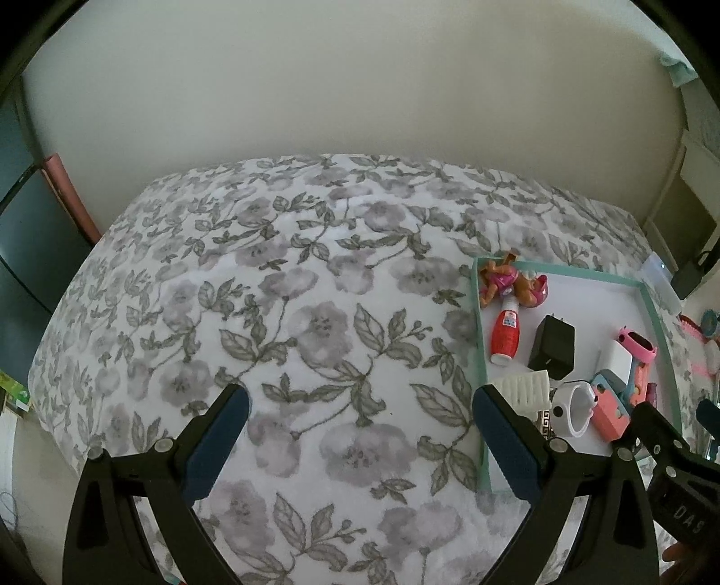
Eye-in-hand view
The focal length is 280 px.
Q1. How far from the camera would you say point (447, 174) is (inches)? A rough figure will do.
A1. 16 inches

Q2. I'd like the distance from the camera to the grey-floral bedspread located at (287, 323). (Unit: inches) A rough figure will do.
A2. 11 inches

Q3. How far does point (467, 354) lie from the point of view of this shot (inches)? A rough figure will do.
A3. 10 inches

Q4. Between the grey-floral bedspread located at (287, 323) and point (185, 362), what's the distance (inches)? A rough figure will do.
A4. 5 inches

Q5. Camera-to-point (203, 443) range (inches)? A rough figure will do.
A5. 3 inches

